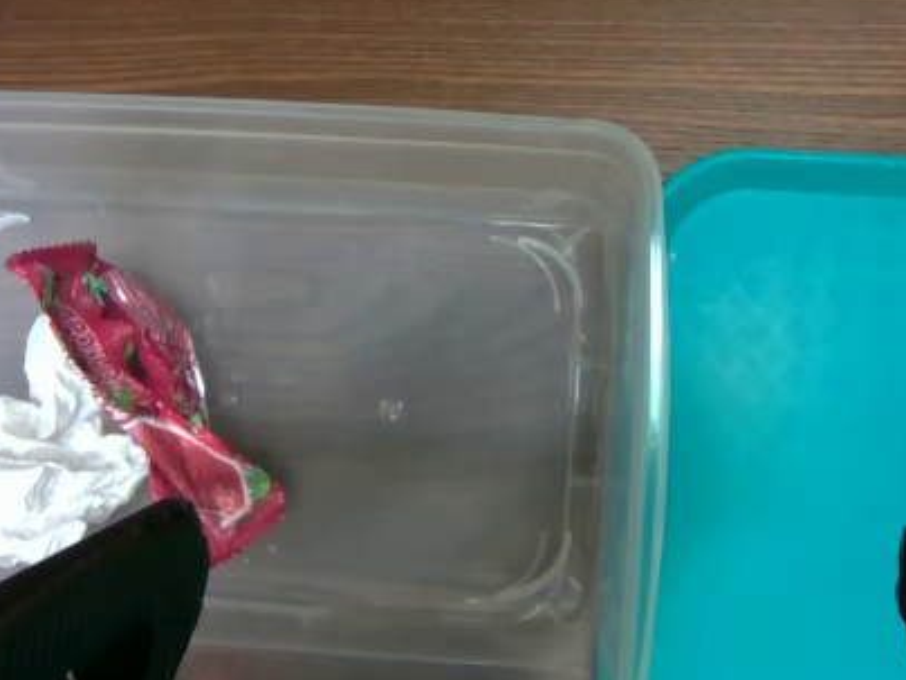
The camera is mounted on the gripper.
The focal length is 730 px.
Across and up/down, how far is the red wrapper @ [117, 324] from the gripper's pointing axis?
Left: 16.4 centimetres, down: 6.0 centimetres.

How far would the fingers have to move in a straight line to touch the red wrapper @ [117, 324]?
24.0 centimetres.

